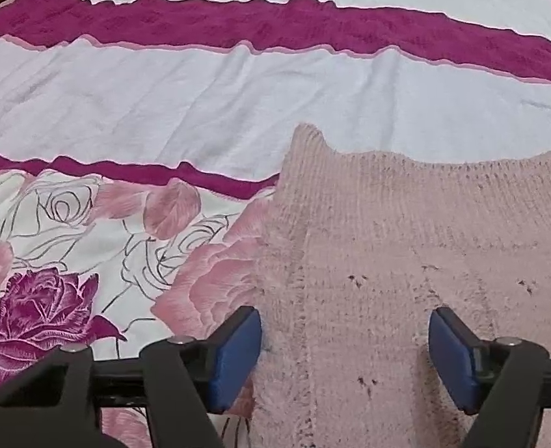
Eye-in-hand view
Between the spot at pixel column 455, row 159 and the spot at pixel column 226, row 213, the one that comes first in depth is the spot at pixel column 226, row 213.
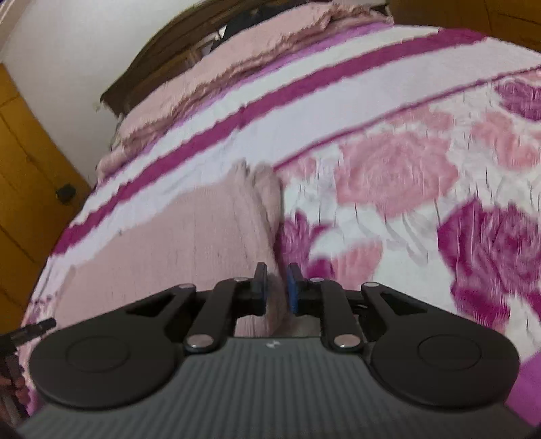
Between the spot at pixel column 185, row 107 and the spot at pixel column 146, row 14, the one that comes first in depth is the spot at pixel column 185, row 107.
